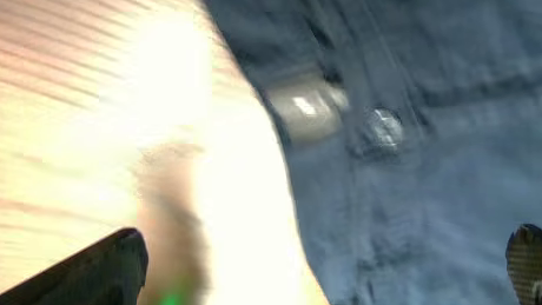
gripper tip distance to the metal button at pixel [387, 128] (metres):
0.14
tip-to-blue cloth at pixel [494, 14] offset (metres; positive means right and up and forward):
(+0.09, +0.03, +0.14)
